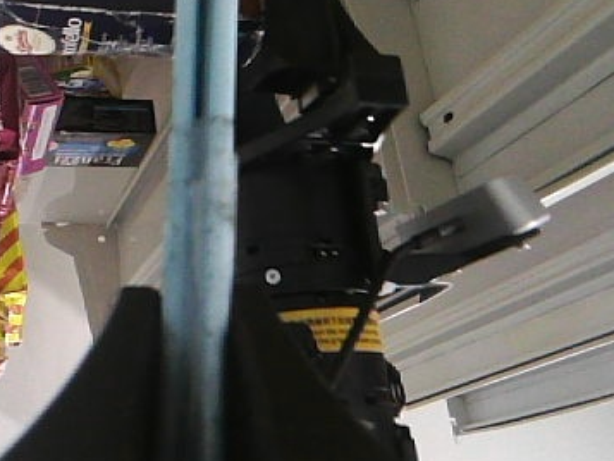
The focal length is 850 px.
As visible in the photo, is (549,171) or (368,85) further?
(549,171)

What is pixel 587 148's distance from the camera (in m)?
0.402

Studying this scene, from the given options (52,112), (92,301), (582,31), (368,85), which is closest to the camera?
(368,85)

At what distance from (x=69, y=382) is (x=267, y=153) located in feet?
0.810

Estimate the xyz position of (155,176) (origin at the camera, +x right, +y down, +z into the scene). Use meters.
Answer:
(-0.210, -0.074, 1.169)

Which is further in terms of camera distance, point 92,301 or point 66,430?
point 92,301

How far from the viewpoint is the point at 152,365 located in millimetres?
97

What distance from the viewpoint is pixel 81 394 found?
87mm

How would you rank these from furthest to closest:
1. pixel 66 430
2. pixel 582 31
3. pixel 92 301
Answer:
pixel 92 301, pixel 582 31, pixel 66 430

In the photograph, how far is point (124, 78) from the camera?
810 millimetres

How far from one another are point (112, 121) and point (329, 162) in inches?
19.08

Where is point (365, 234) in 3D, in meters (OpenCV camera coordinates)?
(0.023, 0.001, 0.348)

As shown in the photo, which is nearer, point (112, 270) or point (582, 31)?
point (582, 31)

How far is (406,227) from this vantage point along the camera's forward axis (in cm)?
38.2

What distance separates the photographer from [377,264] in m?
0.348

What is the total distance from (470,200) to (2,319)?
0.426 m

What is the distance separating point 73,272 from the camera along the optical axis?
4.349ft

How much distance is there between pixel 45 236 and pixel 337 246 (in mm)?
1051

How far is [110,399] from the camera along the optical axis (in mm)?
86

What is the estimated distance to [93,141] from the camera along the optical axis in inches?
31.43

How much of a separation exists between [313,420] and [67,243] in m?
1.278

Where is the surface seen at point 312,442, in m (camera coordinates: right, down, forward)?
(0.000, 0.020, 0.084)

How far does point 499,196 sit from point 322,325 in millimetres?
96
